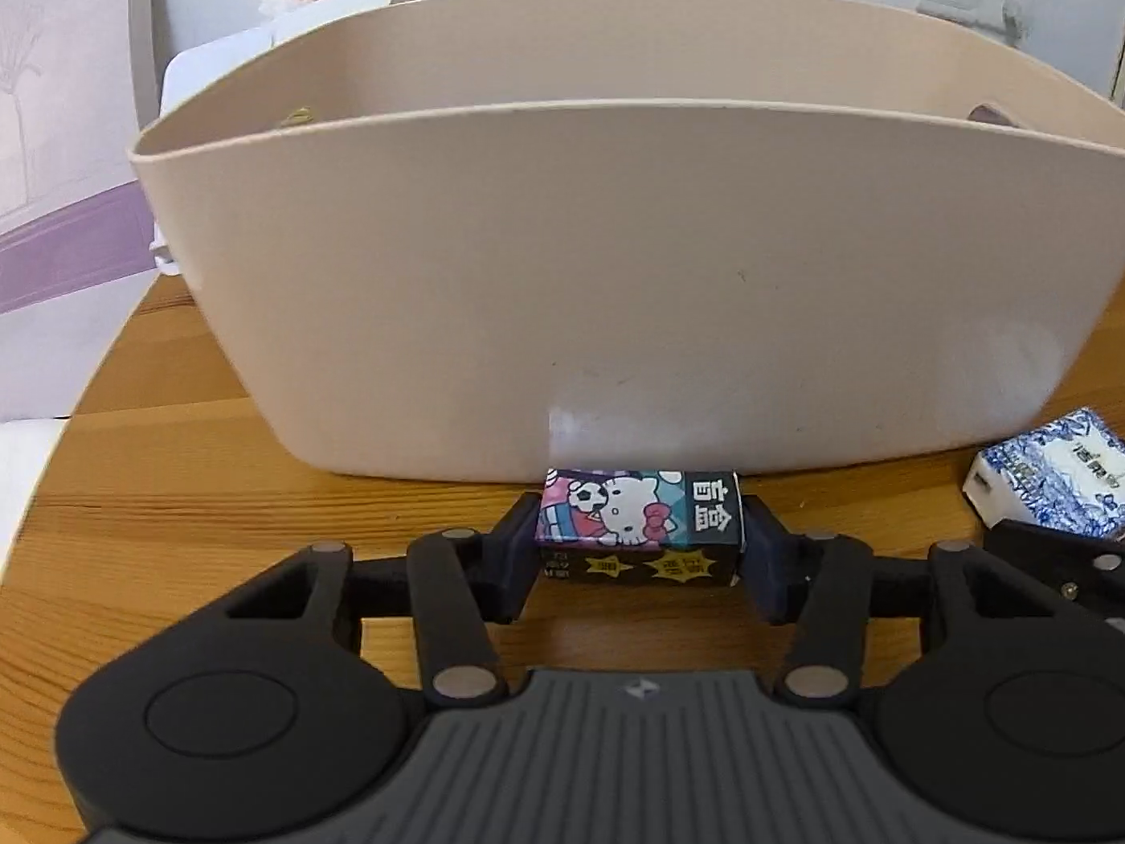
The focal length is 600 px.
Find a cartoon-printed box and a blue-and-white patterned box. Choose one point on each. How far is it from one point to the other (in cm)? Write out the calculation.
Cartoon-printed box: at (607, 526), depth: about 14.3 cm
Blue-and-white patterned box: at (1067, 476), depth: about 15.3 cm
Difference across the image: about 14.4 cm
Depth difference = 15.3 - 14.3 = 1.0 cm
Distance = sqrt(difference across the image^2 + depth difference^2) = sqrt(14.4^2 + 1.0^2) = 14.4 cm
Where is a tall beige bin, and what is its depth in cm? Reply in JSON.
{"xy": [576, 225], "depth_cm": 10.3}
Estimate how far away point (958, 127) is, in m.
0.091
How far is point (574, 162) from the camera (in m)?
0.094
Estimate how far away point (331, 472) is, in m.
0.181
